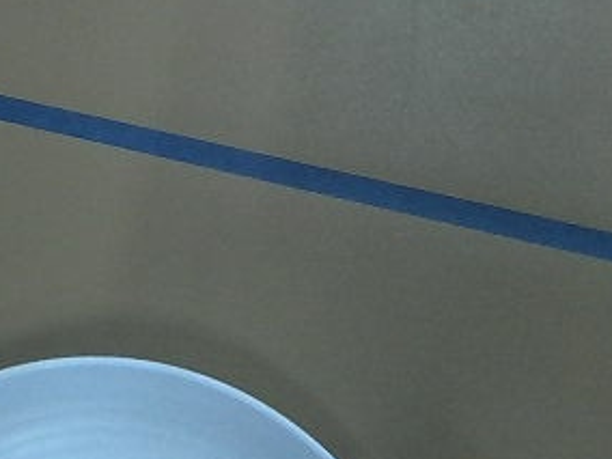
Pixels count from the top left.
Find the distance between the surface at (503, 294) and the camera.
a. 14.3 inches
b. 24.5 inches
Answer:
a
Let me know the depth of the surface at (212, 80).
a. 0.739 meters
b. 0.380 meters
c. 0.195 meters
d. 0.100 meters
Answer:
b
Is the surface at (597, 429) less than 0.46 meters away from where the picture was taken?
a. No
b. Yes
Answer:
b
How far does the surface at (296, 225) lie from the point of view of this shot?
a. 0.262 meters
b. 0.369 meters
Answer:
b
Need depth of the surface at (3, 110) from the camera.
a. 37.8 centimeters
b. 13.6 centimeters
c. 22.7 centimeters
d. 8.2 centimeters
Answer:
a
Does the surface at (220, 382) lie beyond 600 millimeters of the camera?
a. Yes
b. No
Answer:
b
